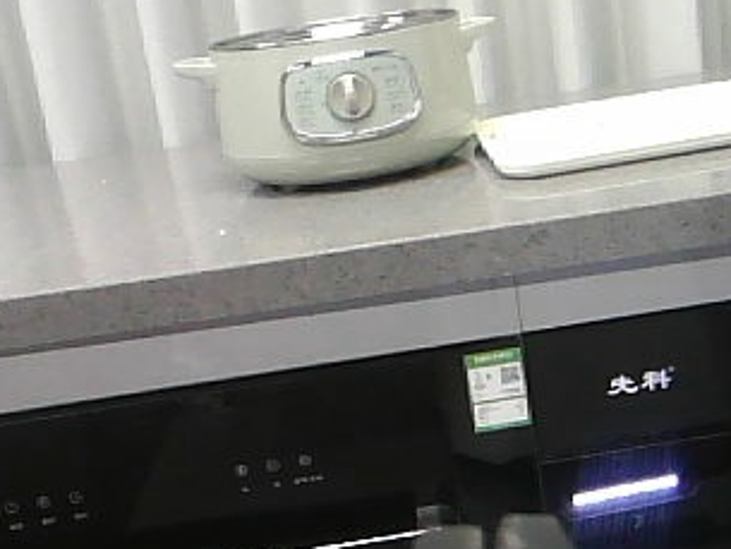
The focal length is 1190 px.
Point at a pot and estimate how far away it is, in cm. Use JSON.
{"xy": [351, 99], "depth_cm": 100.3}
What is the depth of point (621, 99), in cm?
124.7
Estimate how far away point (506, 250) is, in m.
0.87
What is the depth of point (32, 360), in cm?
87.1
